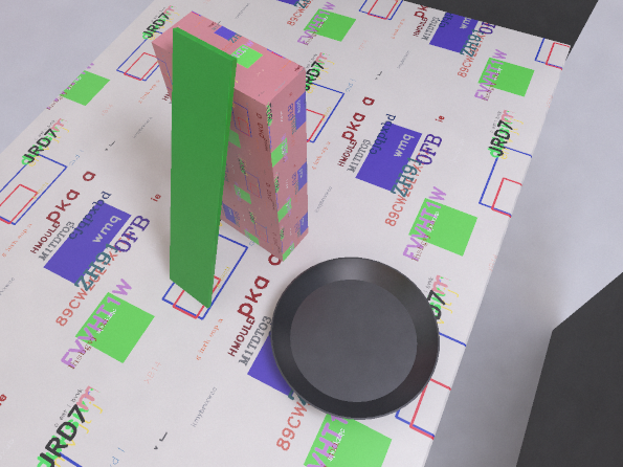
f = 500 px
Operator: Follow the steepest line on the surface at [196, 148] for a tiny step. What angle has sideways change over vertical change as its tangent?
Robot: 20 deg
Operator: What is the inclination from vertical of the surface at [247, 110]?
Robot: 0 deg
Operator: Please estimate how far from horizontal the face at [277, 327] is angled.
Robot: 43 deg
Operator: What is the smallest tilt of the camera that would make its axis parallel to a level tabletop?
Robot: 60 deg
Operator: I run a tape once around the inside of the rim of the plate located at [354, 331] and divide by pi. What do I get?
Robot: 6 inches
